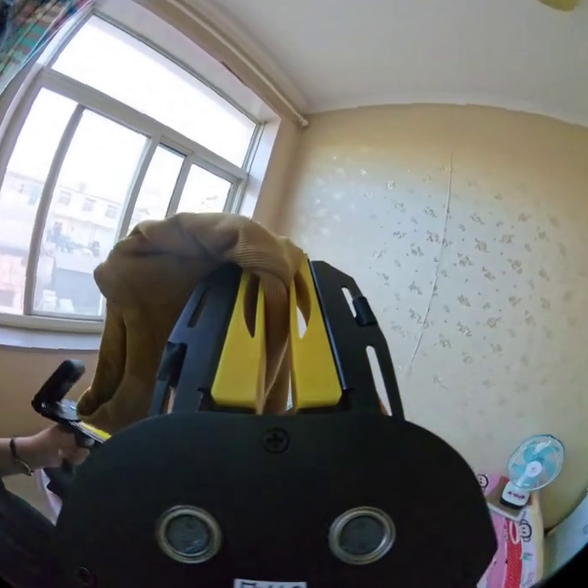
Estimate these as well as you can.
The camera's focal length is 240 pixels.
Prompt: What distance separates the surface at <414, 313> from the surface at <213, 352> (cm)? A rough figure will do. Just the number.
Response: 164

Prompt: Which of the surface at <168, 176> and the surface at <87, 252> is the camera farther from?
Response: surface at <168, 176>

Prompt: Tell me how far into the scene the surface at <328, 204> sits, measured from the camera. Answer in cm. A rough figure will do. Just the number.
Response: 190

